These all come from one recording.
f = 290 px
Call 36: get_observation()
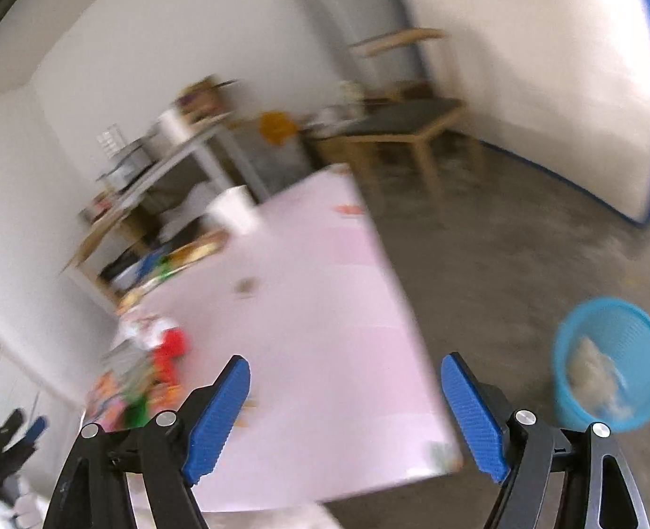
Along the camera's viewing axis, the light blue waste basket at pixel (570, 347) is three hundred forty-six millimetres out.
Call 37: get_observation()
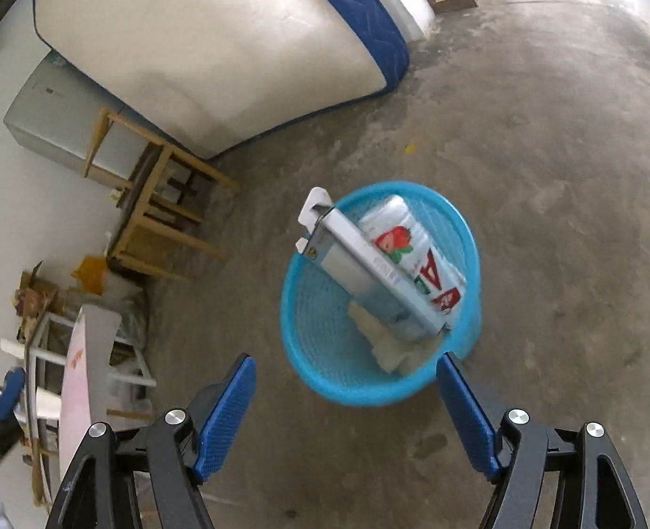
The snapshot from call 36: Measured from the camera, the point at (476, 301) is seven hundred twenty millimetres away.
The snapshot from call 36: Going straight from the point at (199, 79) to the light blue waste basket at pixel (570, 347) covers two thousand six hundred eighteen millimetres.
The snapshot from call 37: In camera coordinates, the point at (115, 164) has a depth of one thousand three hundred seventy-one millimetres.
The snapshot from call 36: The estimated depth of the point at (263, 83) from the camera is one thousand nine hundred thirty millimetres.
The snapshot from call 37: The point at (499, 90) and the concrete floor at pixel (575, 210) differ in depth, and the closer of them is the concrete floor at pixel (575, 210).
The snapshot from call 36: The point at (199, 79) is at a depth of one thousand eight hundred fourteen millimetres.
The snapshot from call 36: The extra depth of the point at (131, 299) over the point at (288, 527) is four hundred seventy-eight millimetres.
